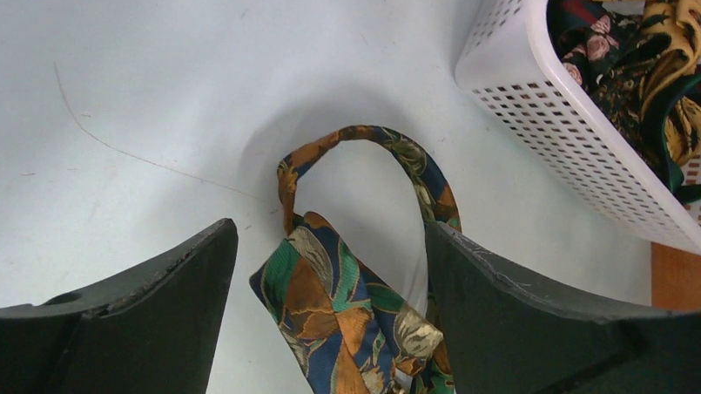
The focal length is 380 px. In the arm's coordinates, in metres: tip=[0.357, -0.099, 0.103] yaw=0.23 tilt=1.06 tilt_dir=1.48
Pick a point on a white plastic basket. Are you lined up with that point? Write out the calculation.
White plastic basket: pixel (509, 71)
Where the gripper would land if it went straight down: (256, 227)
Offset right in the image ≈ 0.155 m
Offset up in the image ≈ 0.104 m
Image right, in the arm's axes = (cos(yaw), sin(yaw)) = (cos(0.23), sin(0.23)) = (0.974, 0.228)
Image up, in the arm's axes = (-sin(yaw), cos(yaw)) = (-0.228, 0.974)
Move = offset right · image right + offset up · image up = 0.155 · (0.974, 0.228) + 0.104 · (-0.228, 0.974) = (0.127, 0.137) m
Target = tip + move = (0.357, -0.099) + (0.127, 0.137) = (0.484, 0.038) m
Length of the move = √(0.127² + 0.137²) = 0.187 m
Lined up (within 0.02 m)? 0.187 ≥ 0.02, so no
